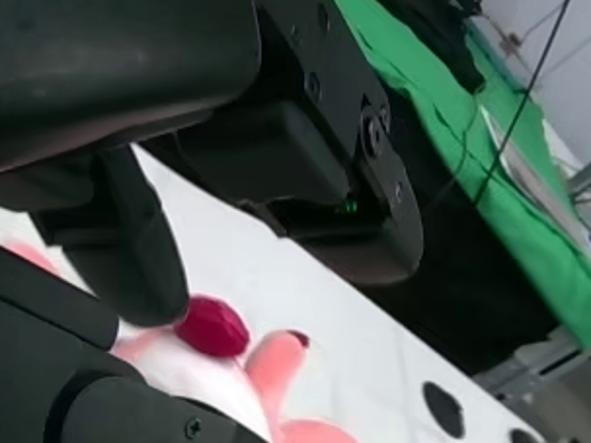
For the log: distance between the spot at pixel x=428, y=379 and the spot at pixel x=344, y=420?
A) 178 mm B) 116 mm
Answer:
A)
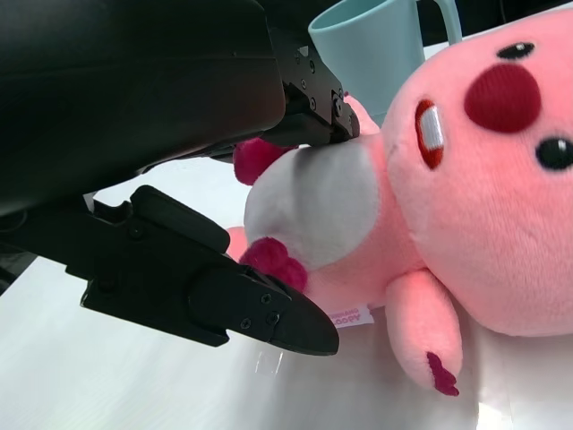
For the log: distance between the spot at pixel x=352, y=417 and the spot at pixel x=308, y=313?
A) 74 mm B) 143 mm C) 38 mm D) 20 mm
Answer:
A)
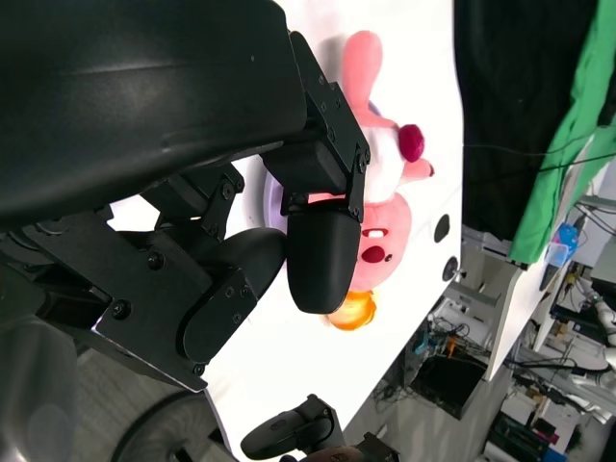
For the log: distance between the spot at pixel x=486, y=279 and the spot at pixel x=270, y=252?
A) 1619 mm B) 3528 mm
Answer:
B)
